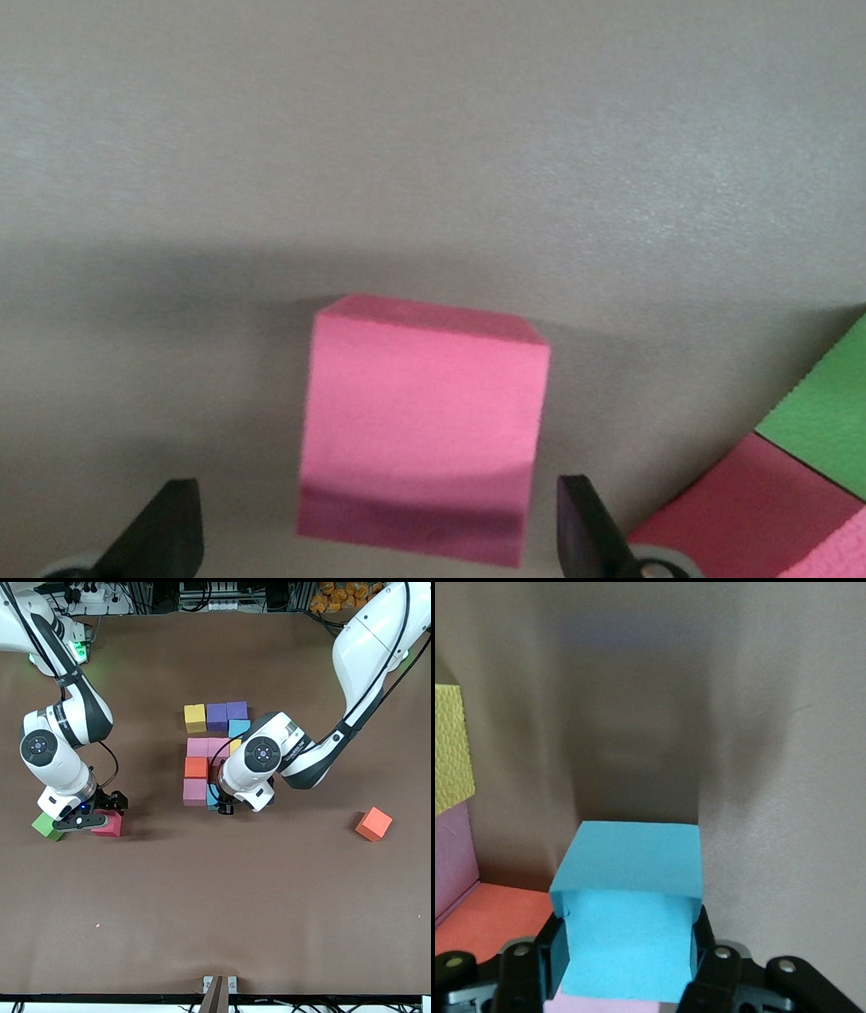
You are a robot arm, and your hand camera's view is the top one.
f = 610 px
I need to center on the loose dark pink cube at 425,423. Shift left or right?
Right.

